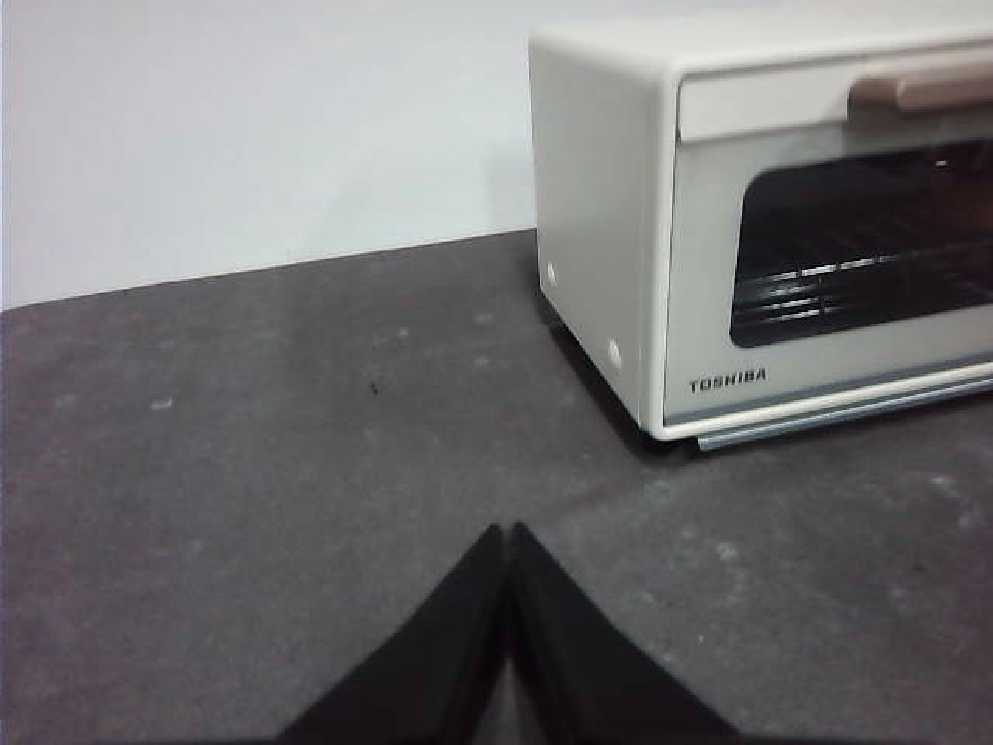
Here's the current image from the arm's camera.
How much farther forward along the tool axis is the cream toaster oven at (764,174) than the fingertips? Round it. 0.21 meters
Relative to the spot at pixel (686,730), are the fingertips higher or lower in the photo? Higher
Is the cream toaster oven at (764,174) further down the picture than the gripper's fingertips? No
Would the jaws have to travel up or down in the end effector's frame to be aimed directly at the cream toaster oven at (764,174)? Up
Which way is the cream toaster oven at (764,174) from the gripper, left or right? Right
